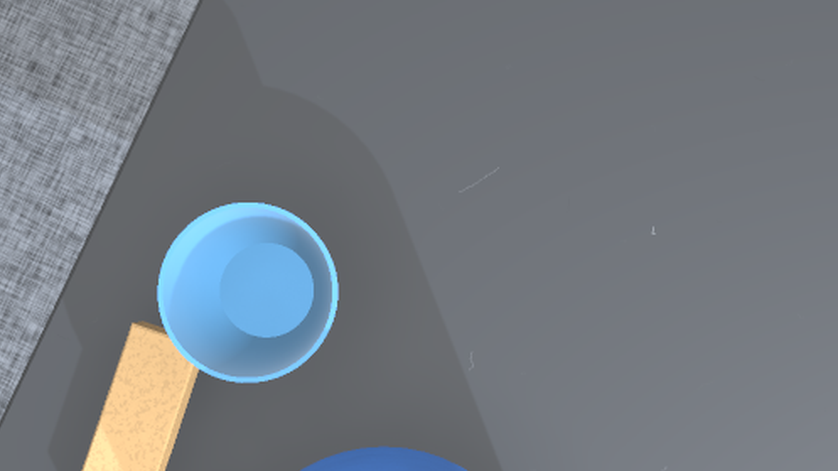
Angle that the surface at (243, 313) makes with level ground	0 degrees
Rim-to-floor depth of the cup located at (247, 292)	6 centimetres
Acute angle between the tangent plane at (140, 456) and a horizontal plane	0 degrees
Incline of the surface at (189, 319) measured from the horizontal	84 degrees
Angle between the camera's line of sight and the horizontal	85 degrees
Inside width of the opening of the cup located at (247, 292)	5 centimetres
